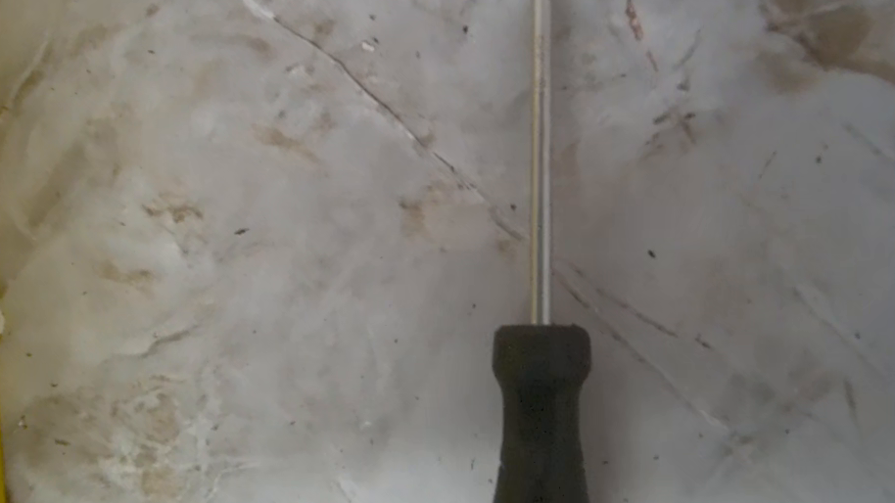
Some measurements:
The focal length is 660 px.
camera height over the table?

~15.1 cm

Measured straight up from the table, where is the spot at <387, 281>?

~0.0 cm

